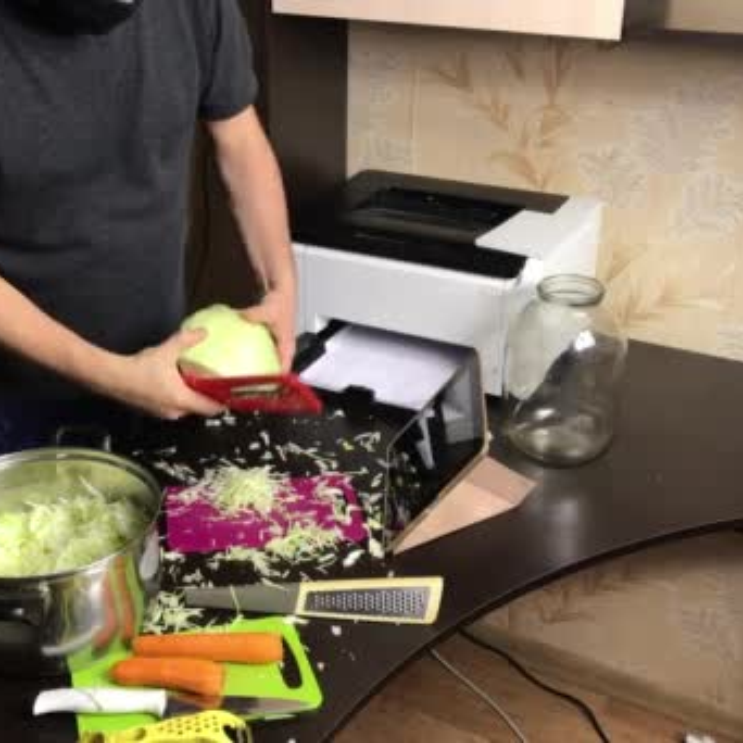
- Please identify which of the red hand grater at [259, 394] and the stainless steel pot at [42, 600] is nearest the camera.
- The stainless steel pot
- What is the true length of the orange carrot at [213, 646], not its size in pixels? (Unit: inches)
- 6.0 inches
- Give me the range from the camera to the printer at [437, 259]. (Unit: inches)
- 91.7 inches
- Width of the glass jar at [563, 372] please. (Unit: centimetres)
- 15.3 centimetres
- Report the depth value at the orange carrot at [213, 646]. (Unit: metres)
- 1.712 metres
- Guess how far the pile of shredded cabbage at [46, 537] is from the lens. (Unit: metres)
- 1.759 metres
